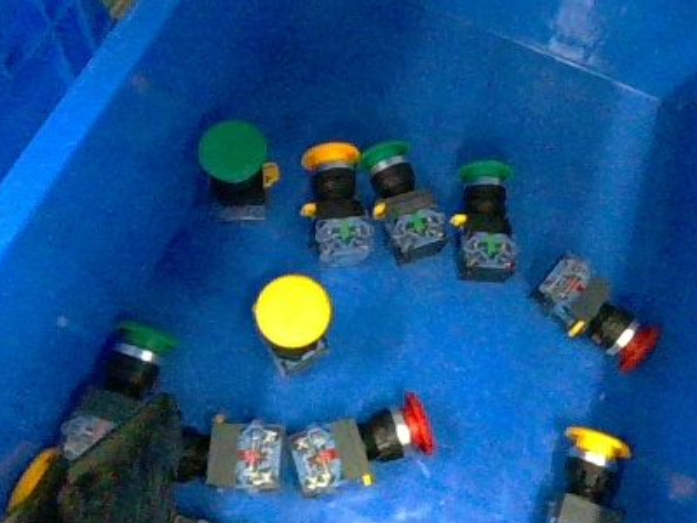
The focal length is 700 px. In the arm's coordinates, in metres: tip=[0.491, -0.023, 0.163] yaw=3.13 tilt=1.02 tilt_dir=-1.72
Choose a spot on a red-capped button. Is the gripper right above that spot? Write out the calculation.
Red-capped button: at (419, 422)
Where the gripper would land: (284, 499)
Offset right in the picture ≈ 0.064 m
Offset up in the picture ≈ 0.038 m
Picture right, in the arm's axes = (cos(yaw), sin(yaw)) = (cos(3.13), sin(3.13)) = (-1.000, 0.012)
Picture up, in the arm's axes = (-sin(yaw), cos(yaw)) = (-0.012, -1.000)
Move = offset right × picture right + offset up × picture up = 0.064 × (-1.000, 0.012) + 0.038 × (-0.012, -1.000) = (-0.064, -0.037) m
New position = tip + move = (0.491, -0.023) + (-0.064, -0.037) = (0.427, -0.060) m
Length of the move = √((-0.064)² + (-0.037)²) = 0.074 m
Lined up (within 0.02 m)? 0.074 ≥ 0.02, so no
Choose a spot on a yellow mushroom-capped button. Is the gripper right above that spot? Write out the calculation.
Yellow mushroom-capped button: at (291, 312)
Where the gripper would land: (284, 499)
Offset right in the picture ≈ -0.008 m
Offset up in the picture ≈ 0.081 m
Picture right, in the arm's axes = (cos(yaw), sin(yaw)) = (cos(3.13), sin(3.13)) = (-1.000, 0.012)
Picture up, in the arm's axes = (-sin(yaw), cos(yaw)) = (-0.012, -1.000)
Move = offset right × picture right + offset up × picture up = -0.008 × (-1.000, 0.012) + 0.081 × (-0.012, -1.000) = (0.007, -0.081) m
New position = tip + move = (0.491, -0.023) + (0.007, -0.081) = (0.498, -0.104) m
Length of the move = √(0.007² + (-0.081)²) = 0.081 m
Lined up (within 0.02 m)? 0.081 ≥ 0.02, so no
